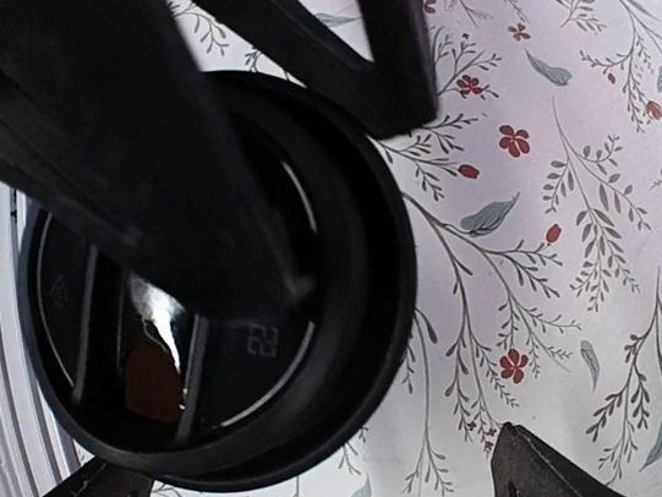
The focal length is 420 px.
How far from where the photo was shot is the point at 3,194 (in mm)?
230

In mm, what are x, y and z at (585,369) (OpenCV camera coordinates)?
(117, 55, 162)

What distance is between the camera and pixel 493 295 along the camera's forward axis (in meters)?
0.174

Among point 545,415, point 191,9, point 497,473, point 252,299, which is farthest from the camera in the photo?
point 191,9

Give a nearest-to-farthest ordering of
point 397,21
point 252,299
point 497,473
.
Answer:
point 252,299 < point 397,21 < point 497,473

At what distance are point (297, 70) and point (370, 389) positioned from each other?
63 mm

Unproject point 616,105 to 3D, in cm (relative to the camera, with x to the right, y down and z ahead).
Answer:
(15.2, -7.5, 17.8)

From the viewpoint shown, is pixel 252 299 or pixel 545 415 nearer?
pixel 252 299

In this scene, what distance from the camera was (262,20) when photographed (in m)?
0.077

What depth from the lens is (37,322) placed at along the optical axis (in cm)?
7.1

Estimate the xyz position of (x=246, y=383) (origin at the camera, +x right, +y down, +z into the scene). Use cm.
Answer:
(-1.3, 2.1, 6.3)

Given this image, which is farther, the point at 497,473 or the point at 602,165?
the point at 602,165

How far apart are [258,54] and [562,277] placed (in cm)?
19.4

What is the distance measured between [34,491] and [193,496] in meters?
0.127

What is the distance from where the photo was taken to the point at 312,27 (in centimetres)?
7.6

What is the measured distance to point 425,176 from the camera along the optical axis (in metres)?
0.188

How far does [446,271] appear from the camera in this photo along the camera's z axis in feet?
0.589

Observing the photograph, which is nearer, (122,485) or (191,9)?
(122,485)

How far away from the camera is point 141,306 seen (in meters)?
0.072

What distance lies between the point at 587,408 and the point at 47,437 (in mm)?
297

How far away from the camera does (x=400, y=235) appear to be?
0.242ft

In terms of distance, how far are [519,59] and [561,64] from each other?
0.024 meters

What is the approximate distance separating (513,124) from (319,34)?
0.472ft
